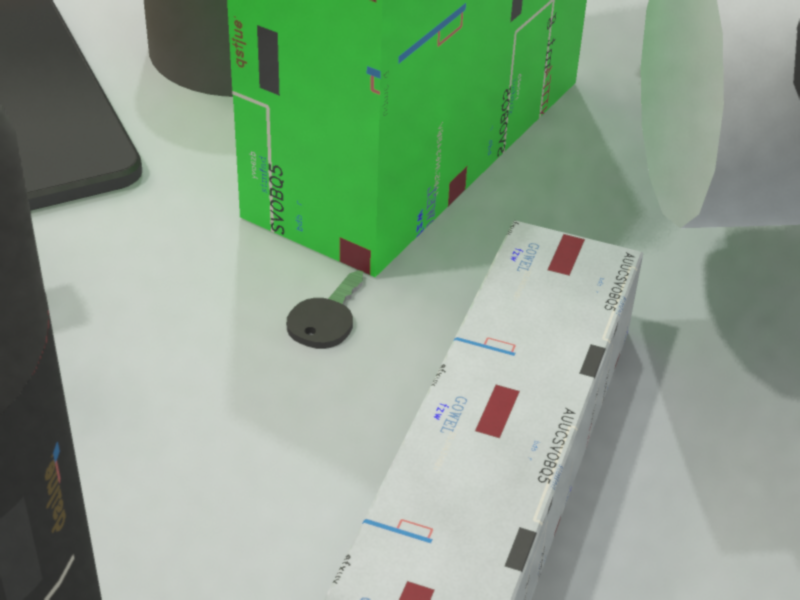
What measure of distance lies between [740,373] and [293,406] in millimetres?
148

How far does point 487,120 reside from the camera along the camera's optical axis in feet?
1.710

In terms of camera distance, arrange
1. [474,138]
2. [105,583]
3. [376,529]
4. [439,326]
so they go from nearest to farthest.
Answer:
[376,529] < [105,583] < [439,326] < [474,138]

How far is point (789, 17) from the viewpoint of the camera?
1.224ft

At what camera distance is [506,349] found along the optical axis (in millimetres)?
412

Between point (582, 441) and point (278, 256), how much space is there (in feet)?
0.464

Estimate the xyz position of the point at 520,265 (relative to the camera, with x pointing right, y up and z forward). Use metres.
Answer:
(0.038, 0.011, 0.442)

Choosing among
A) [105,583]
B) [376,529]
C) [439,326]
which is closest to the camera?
[376,529]

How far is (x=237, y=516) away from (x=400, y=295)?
11.1 cm

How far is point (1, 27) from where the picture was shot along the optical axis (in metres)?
0.593

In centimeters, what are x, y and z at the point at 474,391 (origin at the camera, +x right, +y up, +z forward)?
(2.1, -2.6, 39.9)

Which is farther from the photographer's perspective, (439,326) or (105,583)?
(439,326)

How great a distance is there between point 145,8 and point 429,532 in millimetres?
304

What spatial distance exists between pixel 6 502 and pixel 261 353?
0.220m

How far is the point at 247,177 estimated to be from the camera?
49.7 cm

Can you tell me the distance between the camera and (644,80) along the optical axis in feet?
1.473

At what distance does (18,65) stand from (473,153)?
0.196m

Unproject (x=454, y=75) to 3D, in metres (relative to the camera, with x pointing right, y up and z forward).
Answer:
(0.019, 0.078, 0.481)

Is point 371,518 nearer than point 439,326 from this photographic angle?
Yes

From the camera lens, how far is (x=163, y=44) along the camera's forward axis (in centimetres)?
57.1

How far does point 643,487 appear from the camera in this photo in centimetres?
42.1

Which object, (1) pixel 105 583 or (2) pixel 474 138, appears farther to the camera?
(2) pixel 474 138

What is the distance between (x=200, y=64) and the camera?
0.565 metres
